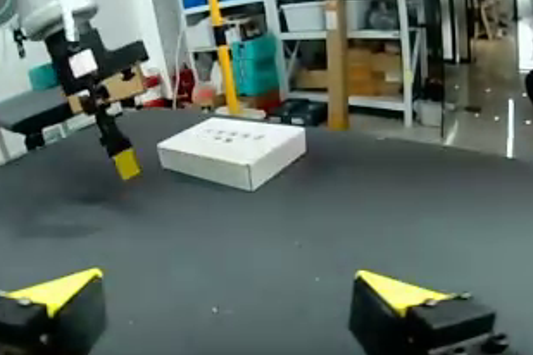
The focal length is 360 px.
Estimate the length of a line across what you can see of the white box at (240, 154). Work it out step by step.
True size ≈ 21.5 cm
Edges: (159, 145), (291, 160)
Size in the image = √((291 - 159)² + (160 - 145)²) = 133 px
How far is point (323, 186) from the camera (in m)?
0.47
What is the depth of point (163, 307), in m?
0.31
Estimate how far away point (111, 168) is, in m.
0.67
